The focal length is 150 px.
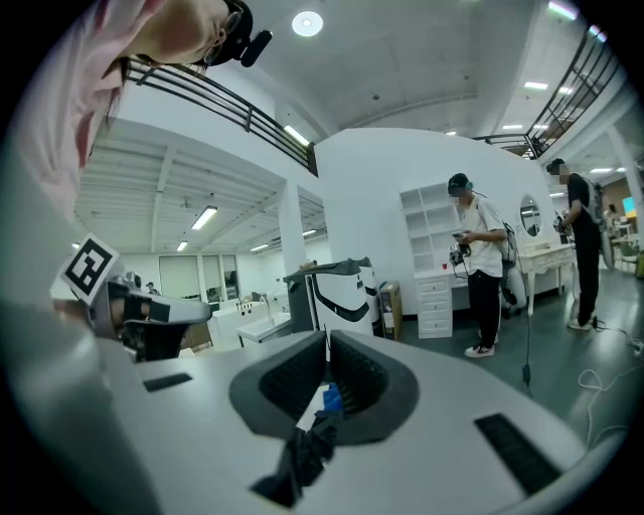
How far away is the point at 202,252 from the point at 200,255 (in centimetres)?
14.3

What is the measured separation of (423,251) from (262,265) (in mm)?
6053

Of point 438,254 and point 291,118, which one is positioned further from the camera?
point 291,118

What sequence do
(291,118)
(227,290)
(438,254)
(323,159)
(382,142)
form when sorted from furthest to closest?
(227,290) > (291,118) > (323,159) > (382,142) > (438,254)

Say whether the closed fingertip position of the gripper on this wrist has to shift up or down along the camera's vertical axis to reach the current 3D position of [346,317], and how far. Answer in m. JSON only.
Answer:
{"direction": "down", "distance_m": 0.418}

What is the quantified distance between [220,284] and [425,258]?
651.3 centimetres

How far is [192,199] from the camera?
2133 millimetres

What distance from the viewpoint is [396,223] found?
7.007ft

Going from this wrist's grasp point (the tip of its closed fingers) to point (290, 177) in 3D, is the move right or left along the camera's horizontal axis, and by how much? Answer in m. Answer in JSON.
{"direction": "left", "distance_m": 0.507}

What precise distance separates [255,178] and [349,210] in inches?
65.38

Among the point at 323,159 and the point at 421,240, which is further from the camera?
the point at 323,159

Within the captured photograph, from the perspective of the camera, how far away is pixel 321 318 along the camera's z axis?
1.20 metres

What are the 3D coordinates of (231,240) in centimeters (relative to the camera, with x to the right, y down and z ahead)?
(-330.5, -58.5, 490.1)

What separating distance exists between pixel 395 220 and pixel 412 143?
1.35 m

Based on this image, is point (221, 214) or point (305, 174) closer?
point (305, 174)

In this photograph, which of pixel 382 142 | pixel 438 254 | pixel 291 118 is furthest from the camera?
pixel 291 118

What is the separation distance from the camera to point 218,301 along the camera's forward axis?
5084 mm

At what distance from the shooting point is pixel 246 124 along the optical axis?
1.59 metres

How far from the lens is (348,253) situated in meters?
2.58

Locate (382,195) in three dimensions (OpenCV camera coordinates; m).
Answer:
(0.916, -0.978, 2.227)

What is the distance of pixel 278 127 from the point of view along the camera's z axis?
7.193 feet

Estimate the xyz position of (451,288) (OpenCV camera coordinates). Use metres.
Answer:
(1.356, 0.332, 1.343)

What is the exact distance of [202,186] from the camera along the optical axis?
1923 mm

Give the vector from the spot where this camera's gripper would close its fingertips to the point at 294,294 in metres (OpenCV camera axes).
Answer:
(-0.272, 0.284, 1.243)

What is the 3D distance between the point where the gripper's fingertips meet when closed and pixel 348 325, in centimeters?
115.1

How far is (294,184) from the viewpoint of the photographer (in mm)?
2130

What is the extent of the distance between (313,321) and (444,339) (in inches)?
59.18
